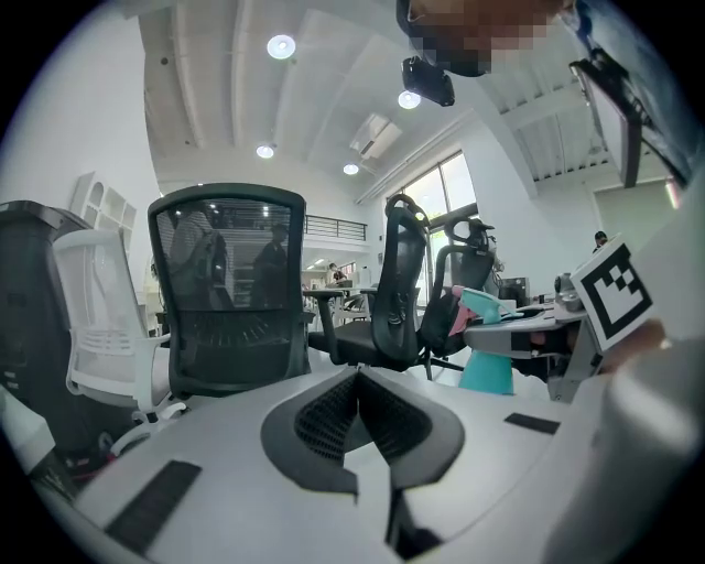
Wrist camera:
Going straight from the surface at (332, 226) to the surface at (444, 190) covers 13 feet.
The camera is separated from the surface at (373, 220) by 20 feet.
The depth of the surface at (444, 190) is 13 feet.
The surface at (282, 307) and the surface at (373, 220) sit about 20 feet from each other.
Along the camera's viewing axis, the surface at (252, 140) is 13 feet out.
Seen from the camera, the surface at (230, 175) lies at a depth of 14 feet.
